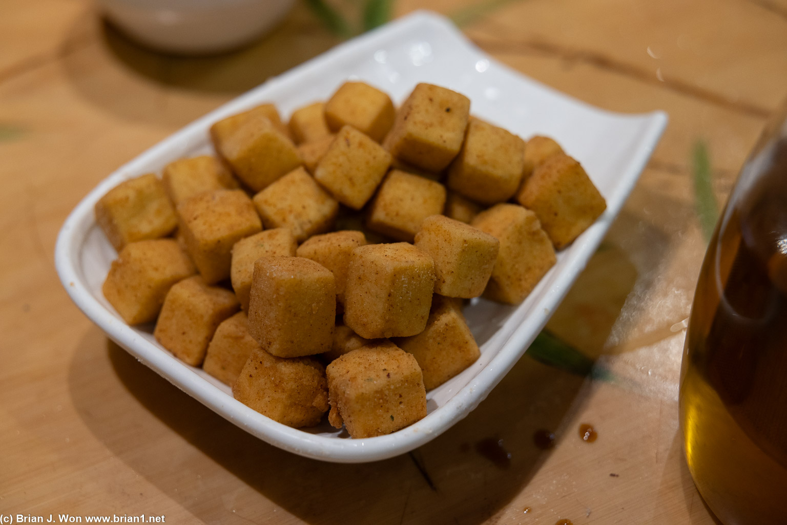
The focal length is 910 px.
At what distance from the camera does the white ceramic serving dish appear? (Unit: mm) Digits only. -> 217
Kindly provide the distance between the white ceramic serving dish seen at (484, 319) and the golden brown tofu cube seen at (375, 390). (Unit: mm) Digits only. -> 45
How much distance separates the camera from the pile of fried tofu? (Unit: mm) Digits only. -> 203
